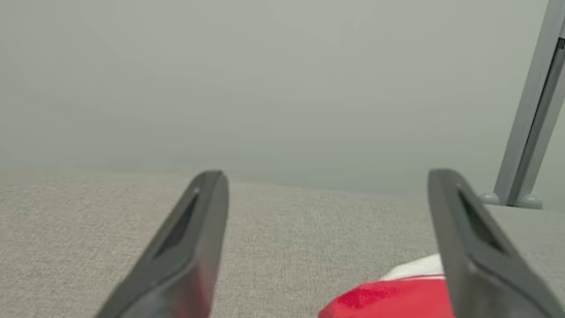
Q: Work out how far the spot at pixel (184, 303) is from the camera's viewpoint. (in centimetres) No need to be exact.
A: about 8 cm
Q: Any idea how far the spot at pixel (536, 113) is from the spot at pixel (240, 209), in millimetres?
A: about 493 mm
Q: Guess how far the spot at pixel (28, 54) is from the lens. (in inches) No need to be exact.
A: about 27 in
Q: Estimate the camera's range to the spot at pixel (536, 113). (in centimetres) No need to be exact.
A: about 69 cm
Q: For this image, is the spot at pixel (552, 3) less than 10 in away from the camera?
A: no
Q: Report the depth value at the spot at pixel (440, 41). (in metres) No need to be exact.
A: about 0.65 m
